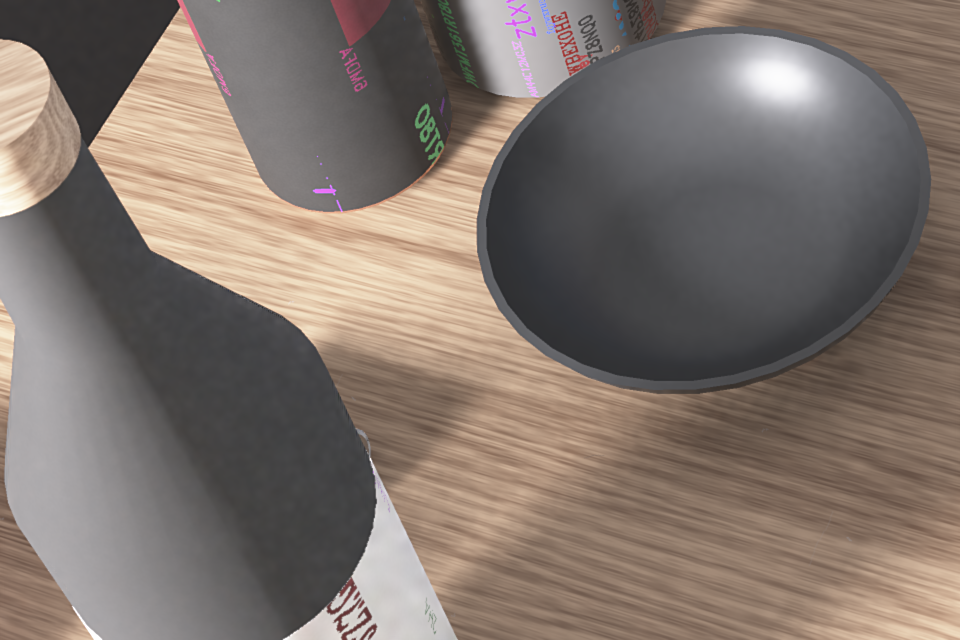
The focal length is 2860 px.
> Tell me the distance from the viewpoint to the bowl at (703, 209).
1: 87 cm
2: 157 cm
1: 87 cm
> What depth would a depth sensor at the camera report for point (407, 265)?
1: 89 cm
2: 13 cm
3: 47 cm
4: 25 cm
1: 89 cm
> Estimate the distance from the camera to point (773, 583).
1: 79 cm
2: 128 cm
1: 79 cm
> Is it point (482, 262) or point (338, 513) that's closer to the camera?
1: point (482, 262)
2: point (338, 513)
2: point (338, 513)
